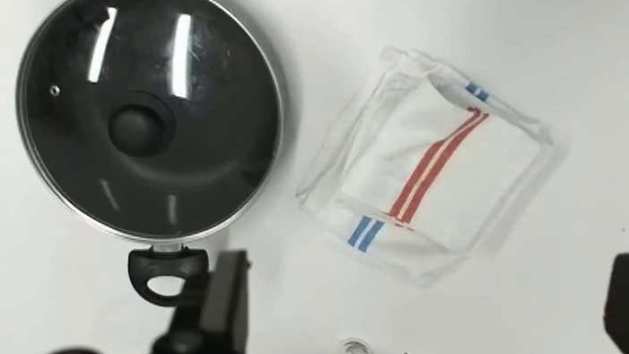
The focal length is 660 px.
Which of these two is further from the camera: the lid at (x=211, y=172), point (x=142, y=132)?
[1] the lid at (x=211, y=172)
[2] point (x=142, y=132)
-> [1] the lid at (x=211, y=172)
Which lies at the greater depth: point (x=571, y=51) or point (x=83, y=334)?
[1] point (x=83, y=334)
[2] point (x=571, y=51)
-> [1] point (x=83, y=334)
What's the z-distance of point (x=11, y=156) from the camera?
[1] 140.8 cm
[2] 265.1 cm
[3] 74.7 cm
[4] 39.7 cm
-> [3] 74.7 cm
